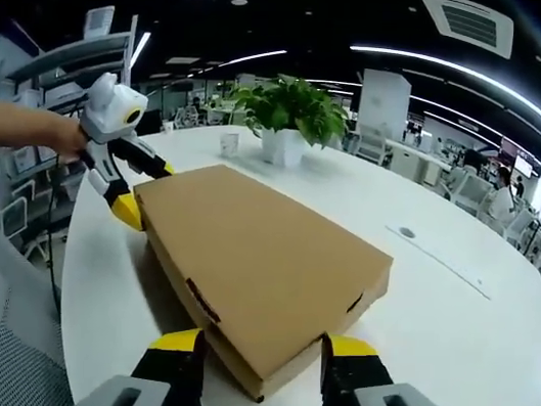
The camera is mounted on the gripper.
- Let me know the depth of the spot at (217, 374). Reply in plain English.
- I'd estimate 13.8 cm.
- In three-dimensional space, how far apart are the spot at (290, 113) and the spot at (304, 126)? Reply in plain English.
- 5.6 cm or so.
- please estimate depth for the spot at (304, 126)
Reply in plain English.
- I'd estimate 58.2 cm.
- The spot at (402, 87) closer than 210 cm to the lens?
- No.
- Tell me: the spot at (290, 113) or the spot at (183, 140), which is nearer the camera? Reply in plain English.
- That would be the spot at (290, 113).
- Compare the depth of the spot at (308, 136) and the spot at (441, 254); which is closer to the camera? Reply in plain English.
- The closer one is the spot at (441, 254).
